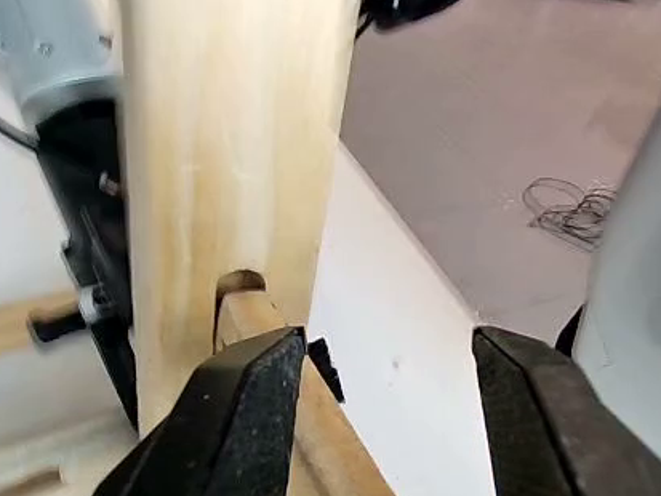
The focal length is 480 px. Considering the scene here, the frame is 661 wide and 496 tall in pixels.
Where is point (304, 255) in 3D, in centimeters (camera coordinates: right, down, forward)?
(-0.7, 0.2, 13.4)

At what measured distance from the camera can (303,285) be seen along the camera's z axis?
137 millimetres

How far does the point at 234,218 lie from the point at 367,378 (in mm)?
180

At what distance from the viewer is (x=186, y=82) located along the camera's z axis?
0.11 meters

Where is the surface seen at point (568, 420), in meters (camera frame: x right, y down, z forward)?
(0.031, 0.022, 0.058)

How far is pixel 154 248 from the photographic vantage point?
11.9cm

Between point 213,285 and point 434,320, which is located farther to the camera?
point 434,320

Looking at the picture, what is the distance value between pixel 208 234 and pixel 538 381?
0.08 metres

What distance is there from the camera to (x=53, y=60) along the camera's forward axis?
0.23m

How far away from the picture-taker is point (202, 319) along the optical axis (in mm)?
128

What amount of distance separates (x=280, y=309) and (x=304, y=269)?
1.3cm

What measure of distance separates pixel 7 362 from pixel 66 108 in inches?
5.06

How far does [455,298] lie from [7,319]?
0.892 ft

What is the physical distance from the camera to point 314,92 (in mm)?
118

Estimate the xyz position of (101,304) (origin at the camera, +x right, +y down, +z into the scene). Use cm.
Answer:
(-9.4, 2.4, 20.9)

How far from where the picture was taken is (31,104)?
0.23m

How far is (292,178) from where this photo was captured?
124 millimetres

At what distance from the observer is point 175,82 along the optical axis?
107 millimetres
